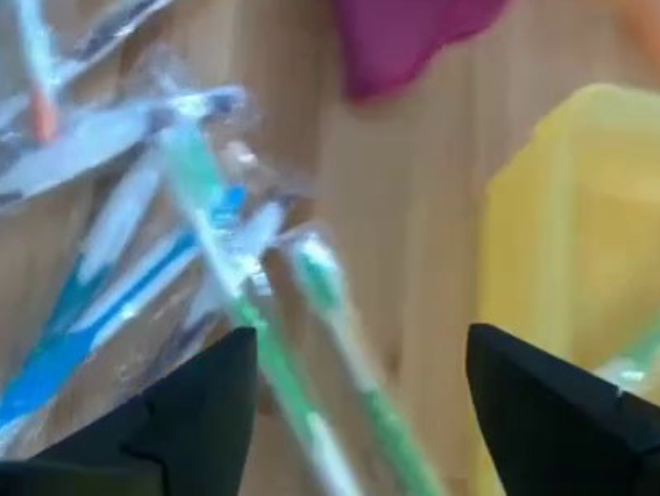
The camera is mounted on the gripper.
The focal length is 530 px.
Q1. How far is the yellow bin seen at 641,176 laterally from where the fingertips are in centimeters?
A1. 13 cm right

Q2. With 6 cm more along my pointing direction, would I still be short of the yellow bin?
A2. Yes

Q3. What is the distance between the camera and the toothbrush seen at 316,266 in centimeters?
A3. 20 cm

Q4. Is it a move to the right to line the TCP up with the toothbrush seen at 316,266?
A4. No

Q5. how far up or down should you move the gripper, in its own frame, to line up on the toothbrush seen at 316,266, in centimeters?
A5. 2 cm down

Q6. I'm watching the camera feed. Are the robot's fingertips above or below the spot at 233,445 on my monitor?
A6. Above

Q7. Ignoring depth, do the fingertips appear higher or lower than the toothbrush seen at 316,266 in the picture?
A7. Lower

